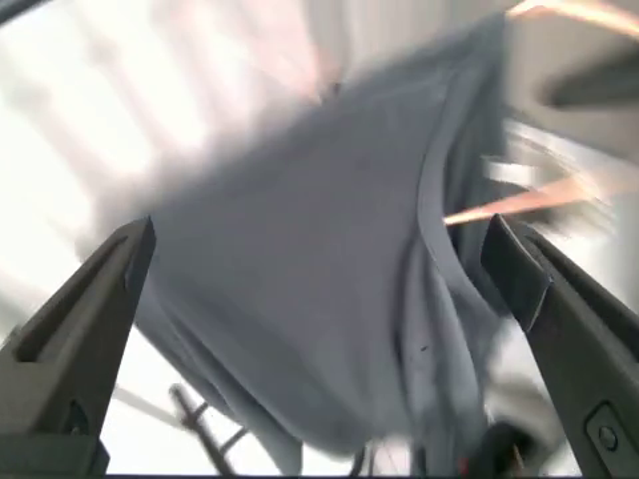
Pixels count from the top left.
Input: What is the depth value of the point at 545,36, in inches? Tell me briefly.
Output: The camera is separated from the point at 545,36 by 56.2 inches.
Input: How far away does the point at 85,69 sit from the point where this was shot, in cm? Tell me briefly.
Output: From the lens, the point at 85,69 is about 103.4 centimetres away.
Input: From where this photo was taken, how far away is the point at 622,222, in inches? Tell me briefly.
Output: The point at 622,222 appears at a camera distance of 53.0 inches.
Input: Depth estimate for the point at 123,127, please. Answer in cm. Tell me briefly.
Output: The camera sees the point at 123,127 at a depth of 117.7 centimetres.
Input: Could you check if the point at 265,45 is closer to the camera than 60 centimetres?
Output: no
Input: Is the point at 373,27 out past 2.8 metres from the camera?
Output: no
